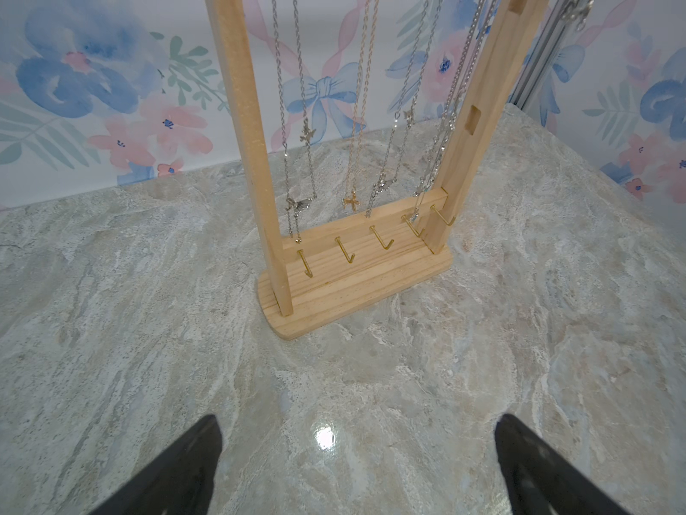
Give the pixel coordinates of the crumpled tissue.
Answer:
not in view
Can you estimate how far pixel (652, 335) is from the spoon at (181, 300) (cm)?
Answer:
no spoon in view
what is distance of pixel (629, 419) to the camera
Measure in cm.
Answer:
28.3
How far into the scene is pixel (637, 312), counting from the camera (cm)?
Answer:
35.7
